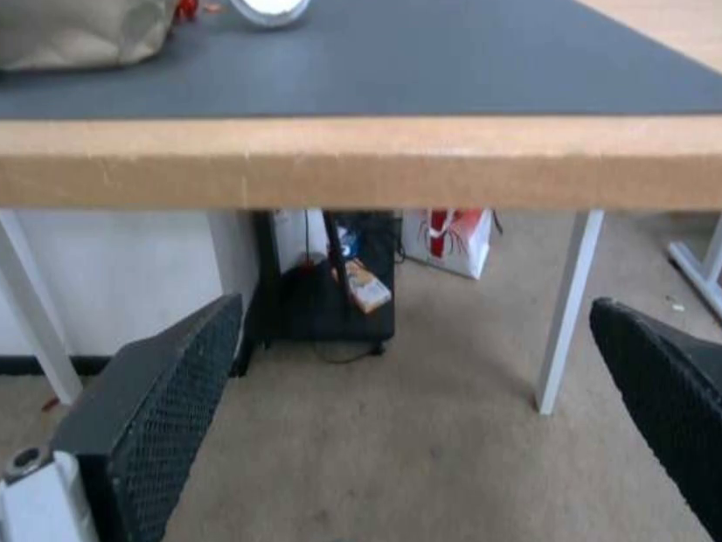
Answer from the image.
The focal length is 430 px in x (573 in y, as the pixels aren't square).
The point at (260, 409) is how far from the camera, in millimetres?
Somewhere near 1081 millimetres.
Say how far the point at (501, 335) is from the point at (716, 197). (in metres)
I get 1.125 metres.
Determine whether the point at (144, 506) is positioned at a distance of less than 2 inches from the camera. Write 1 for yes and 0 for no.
0
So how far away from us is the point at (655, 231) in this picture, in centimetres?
Depth: 163.7 centimetres.
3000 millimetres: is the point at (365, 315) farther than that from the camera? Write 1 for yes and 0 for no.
0
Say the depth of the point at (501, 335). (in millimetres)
1250 millimetres from the camera.
